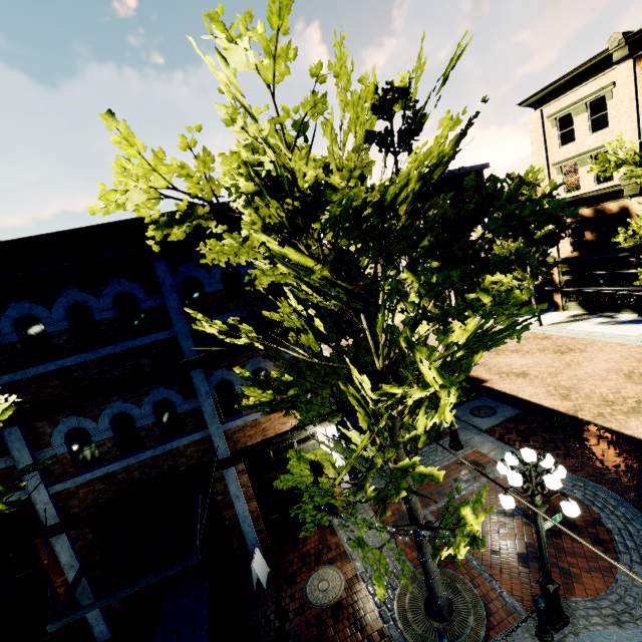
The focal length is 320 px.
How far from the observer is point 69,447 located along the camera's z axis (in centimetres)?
771

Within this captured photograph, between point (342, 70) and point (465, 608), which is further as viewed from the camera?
point (465, 608)

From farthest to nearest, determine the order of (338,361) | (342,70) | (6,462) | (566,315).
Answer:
(566,315), (6,462), (338,361), (342,70)

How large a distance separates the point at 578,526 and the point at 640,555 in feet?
3.76

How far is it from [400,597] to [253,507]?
13.9ft

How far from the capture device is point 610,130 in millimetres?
18438

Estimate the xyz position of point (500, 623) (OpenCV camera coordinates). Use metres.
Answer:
(3.57, 6.04, 6.41)

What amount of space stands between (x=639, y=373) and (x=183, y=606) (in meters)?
18.9

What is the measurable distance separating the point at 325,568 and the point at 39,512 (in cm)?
701

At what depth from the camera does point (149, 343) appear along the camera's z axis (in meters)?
7.88

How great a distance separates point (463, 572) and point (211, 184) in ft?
31.4

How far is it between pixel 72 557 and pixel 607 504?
13473 mm

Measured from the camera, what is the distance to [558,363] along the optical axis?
1653 cm

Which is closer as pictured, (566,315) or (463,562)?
(463,562)

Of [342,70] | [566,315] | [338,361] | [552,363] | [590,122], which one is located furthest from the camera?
[566,315]

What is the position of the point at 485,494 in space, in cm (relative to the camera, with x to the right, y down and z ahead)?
(235, 247, 459)

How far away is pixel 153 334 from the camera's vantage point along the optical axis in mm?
7820

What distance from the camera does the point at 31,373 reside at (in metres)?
7.12

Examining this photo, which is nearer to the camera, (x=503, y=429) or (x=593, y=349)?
(x=503, y=429)

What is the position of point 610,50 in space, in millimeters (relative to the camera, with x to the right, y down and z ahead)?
(15298, -14291, 16969)

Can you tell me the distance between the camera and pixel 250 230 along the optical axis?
4.37 m

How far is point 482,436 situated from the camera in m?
12.1

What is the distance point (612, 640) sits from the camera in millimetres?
5734
